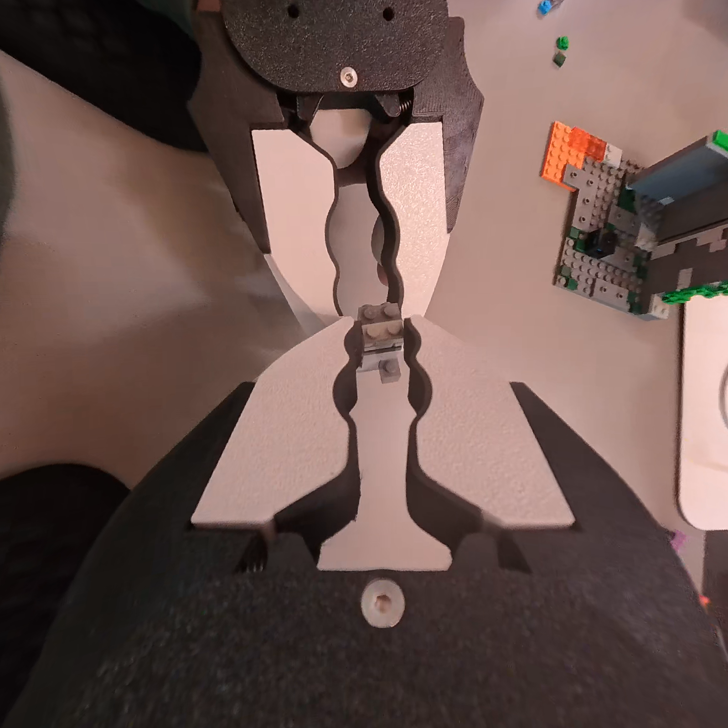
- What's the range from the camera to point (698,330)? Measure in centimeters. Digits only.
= 30.0
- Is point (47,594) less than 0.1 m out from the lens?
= Nope
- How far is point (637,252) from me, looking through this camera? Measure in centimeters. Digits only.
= 28.8
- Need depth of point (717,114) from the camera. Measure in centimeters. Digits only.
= 31.1
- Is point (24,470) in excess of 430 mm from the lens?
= Nope
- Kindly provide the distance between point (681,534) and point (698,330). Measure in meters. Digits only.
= 0.169
